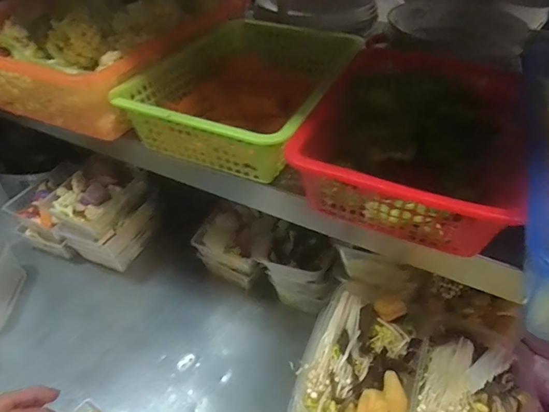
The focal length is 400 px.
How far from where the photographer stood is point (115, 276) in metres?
0.747

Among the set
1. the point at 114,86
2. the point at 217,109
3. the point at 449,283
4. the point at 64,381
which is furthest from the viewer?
the point at 64,381

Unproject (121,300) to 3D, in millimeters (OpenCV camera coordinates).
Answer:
(-267, 167, 704)

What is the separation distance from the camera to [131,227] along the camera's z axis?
709 millimetres

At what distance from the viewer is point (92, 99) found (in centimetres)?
40.5

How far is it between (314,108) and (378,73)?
0.099m

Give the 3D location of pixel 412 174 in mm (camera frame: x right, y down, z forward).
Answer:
(142, -32, 415)

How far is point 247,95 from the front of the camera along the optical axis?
486mm

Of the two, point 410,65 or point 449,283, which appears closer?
point 410,65

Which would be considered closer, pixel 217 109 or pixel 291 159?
pixel 291 159

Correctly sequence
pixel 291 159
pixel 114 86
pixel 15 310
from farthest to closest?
1. pixel 15 310
2. pixel 114 86
3. pixel 291 159

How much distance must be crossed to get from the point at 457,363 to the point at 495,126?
256 mm

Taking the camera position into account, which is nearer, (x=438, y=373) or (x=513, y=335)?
(x=438, y=373)

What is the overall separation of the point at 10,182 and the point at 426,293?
2.534 feet

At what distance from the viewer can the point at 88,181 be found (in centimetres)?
67.1

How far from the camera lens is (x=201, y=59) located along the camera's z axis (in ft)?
1.618

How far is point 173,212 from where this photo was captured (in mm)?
789

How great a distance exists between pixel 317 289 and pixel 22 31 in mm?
522

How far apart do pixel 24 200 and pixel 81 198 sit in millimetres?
158

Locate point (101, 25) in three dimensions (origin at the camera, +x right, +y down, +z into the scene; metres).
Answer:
(-0.189, -0.197, 0.439)

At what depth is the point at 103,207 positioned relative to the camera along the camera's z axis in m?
0.644

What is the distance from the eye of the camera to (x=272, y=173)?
0.400 metres

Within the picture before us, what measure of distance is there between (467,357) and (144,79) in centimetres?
46.7
